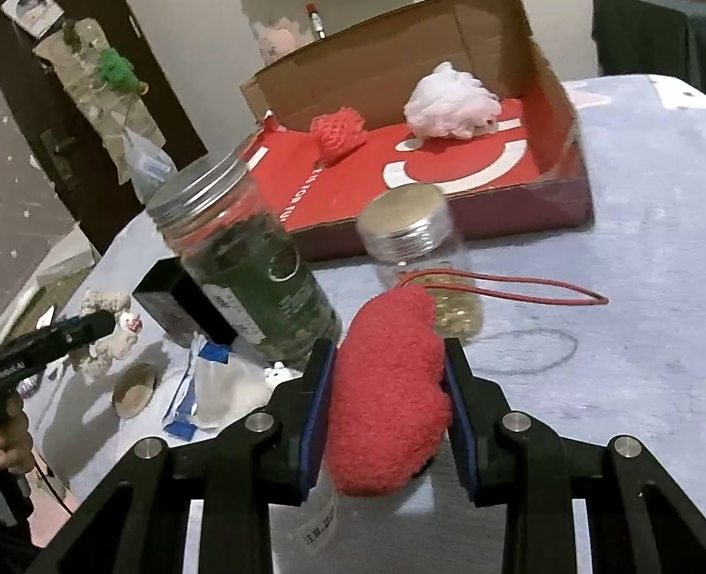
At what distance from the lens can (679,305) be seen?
5.21 inches

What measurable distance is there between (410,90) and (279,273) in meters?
0.33

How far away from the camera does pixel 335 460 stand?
9.2 cm

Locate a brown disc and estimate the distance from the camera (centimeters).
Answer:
[135, 390], 27.6 centimeters

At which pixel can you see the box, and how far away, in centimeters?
[565, 152], 16.0 centimeters

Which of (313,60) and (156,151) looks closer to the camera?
(313,60)

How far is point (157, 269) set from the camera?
26.9 cm

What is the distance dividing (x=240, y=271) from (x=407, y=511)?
0.13 meters

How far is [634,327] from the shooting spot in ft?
0.46

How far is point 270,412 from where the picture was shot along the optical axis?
8.2 centimetres

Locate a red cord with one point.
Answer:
(510,286)

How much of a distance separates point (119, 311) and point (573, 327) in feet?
0.96

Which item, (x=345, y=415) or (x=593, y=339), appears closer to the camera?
(x=345, y=415)

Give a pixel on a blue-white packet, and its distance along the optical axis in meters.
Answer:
(205, 384), 0.224 meters

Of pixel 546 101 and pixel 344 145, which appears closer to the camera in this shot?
pixel 546 101

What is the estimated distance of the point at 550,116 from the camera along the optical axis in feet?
0.87

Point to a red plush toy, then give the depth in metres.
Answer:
(388, 402), 0.094 metres

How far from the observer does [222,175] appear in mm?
157

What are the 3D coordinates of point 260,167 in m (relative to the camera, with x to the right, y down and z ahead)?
(-0.116, -0.146, 0.441)

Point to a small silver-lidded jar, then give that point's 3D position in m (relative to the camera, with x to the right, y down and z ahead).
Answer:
[425, 256], at (0.029, -0.013, 0.152)

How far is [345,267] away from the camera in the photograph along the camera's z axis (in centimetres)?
27.3

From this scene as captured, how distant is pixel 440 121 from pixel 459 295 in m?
0.22

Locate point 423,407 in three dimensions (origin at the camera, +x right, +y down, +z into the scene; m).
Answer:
(0.018, 0.031, 0.093)
